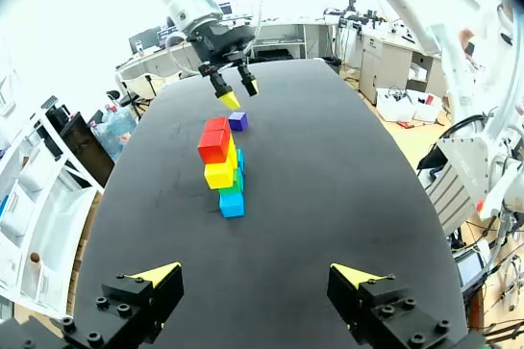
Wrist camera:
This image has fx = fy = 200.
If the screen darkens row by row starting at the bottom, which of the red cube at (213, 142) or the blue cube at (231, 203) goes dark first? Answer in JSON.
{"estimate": "the blue cube"}
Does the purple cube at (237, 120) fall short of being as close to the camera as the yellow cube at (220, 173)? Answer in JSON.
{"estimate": "yes"}
